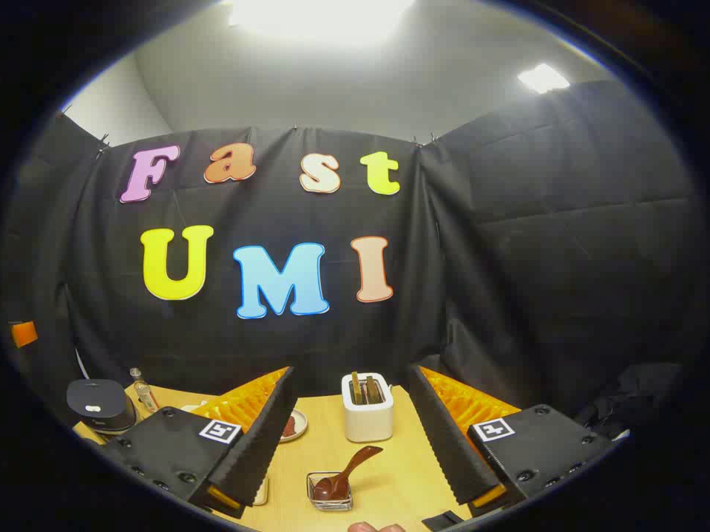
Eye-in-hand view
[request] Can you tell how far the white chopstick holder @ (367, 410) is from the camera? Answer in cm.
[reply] About 46.5 cm.
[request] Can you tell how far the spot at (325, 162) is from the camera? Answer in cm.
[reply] About 106.2 cm.
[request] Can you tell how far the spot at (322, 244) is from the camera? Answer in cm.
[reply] About 99.6 cm.
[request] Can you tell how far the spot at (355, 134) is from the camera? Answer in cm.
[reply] About 114.7 cm.
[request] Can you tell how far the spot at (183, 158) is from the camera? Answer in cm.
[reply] About 79.4 cm.
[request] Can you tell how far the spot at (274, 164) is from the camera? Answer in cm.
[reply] About 97.2 cm.
